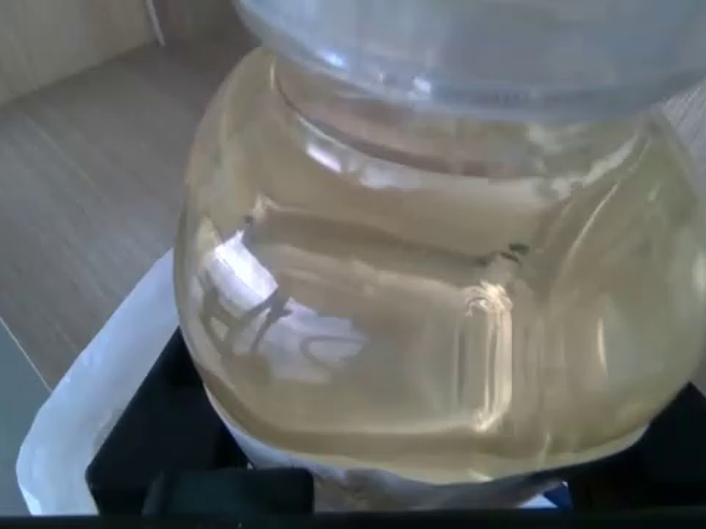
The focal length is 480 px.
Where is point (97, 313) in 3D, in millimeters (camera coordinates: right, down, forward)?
(-208, 40, 387)

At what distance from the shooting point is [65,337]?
37.3cm

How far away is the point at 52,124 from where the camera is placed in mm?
550

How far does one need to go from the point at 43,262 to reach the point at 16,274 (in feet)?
0.07

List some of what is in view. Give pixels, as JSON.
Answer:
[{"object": "scanner", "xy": [97, 426]}, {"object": "bottle", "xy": [449, 294]}]

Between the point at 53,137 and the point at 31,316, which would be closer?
the point at 31,316

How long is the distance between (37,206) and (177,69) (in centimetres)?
27.0

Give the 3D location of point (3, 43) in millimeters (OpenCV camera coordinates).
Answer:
(-383, -243, 512)

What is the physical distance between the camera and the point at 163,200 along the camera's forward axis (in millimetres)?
474

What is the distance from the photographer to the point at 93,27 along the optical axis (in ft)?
1.86

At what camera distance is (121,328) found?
326 millimetres

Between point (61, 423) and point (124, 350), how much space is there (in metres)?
0.06

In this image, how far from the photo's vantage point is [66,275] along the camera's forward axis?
0.41 metres

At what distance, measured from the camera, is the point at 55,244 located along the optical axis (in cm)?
43.3

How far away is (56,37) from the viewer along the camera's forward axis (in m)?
0.55

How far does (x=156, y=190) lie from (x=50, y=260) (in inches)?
4.67
